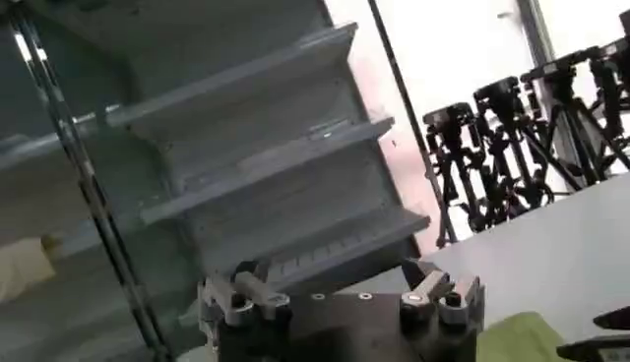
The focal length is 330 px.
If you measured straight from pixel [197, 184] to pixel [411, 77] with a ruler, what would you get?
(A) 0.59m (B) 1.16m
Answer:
B
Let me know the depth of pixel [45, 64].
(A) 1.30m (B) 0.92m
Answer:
B
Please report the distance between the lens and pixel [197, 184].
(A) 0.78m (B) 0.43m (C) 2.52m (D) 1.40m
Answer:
D
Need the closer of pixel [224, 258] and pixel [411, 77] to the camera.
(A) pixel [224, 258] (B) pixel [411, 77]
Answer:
A
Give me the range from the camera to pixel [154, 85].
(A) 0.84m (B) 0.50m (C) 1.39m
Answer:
C
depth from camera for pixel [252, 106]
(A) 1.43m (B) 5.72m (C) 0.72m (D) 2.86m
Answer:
A
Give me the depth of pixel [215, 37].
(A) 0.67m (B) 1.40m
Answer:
B
